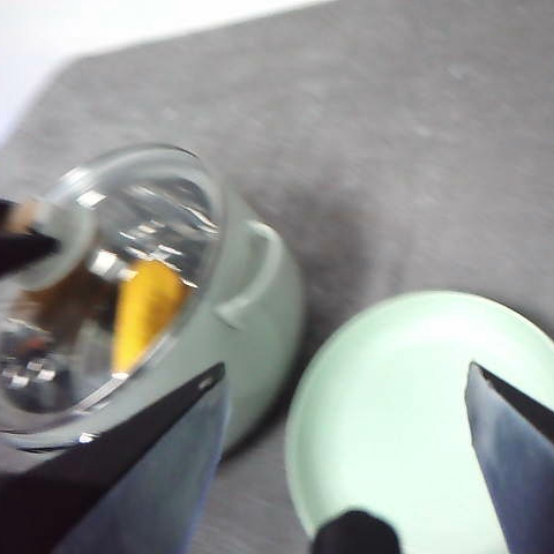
Query: With the least rotation, the arm should get the lid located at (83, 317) off the edge of the image. Should the camera yaw right or left?
Result: right
Query: Suppose the lid is slid to the right in the camera's view while the gripper stays still. Relative to the gripper, is the lid moving toward it or away from it?
Result: toward it
